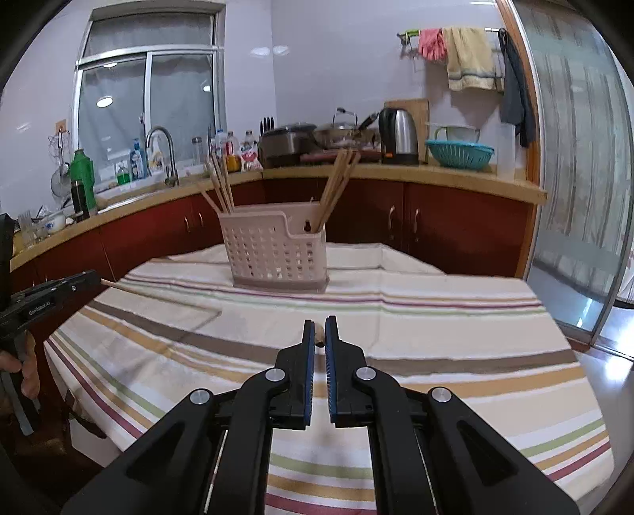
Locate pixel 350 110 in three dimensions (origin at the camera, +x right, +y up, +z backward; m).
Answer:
(0.194, 0.934, -1.223)

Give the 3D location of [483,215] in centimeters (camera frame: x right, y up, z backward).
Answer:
(43.3, 13.6, -52.1)

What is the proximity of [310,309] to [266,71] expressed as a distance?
6.427 ft

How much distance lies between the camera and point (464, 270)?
61.4 cm

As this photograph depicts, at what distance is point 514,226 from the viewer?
46.7 centimetres

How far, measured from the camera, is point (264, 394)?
0.218 ft

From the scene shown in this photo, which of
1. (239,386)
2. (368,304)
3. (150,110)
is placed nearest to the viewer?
(239,386)

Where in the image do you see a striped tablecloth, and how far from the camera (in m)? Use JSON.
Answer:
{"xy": [396, 317], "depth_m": 0.342}

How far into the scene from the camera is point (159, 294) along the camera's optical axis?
0.444m

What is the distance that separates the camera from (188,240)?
903 mm

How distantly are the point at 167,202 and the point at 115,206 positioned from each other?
22.2 cm

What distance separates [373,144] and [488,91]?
66.8 centimetres

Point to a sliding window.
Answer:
(151,107)

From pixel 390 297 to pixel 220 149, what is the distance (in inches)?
55.28

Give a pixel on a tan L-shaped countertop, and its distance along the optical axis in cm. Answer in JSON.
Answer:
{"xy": [396, 174], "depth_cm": 64.5}

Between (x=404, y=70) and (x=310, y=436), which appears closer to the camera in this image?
(x=310, y=436)

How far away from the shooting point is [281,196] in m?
1.065

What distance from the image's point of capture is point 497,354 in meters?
0.241

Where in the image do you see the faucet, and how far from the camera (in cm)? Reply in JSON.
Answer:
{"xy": [172, 160], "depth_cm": 109.7}

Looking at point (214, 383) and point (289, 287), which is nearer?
point (214, 383)

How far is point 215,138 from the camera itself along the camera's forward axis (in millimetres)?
1285
